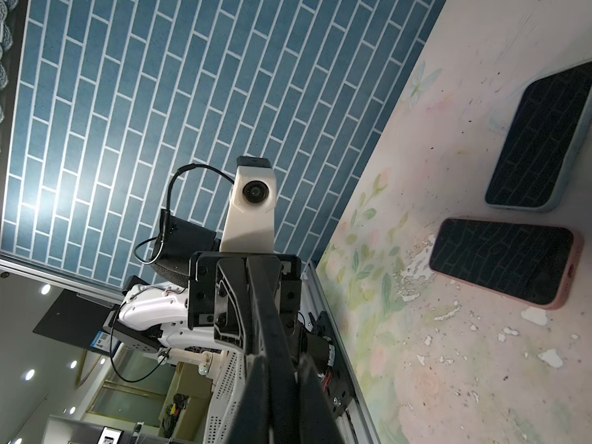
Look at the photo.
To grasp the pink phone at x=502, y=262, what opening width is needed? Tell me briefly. Looks like 7.2 cm.
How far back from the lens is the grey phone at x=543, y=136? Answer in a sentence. The depth is 29.2 cm.
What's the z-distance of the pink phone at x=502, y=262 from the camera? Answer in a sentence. It's about 28.7 cm away.
